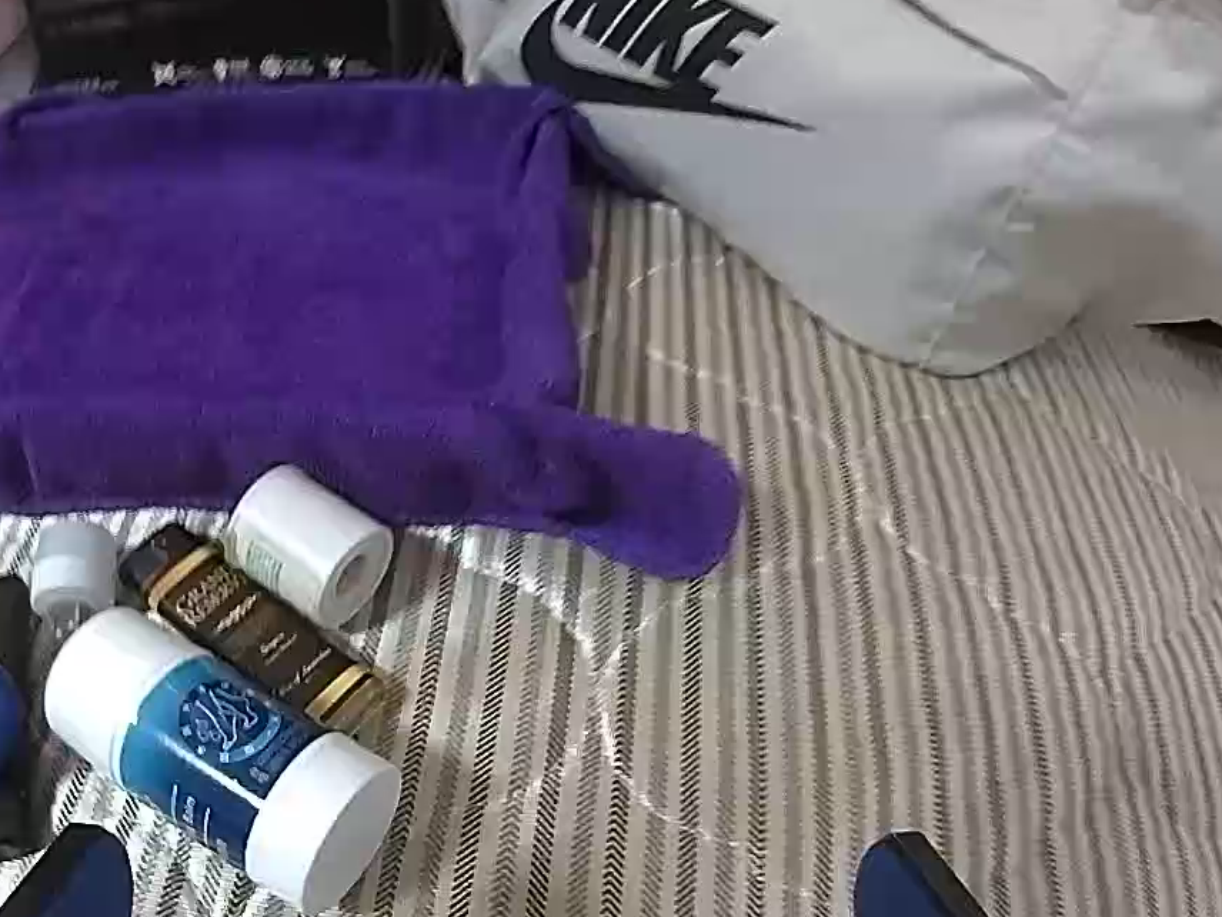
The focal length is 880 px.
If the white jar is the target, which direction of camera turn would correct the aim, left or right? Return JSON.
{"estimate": "left"}
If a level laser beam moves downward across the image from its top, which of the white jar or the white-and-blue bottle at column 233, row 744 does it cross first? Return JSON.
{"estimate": "the white jar"}
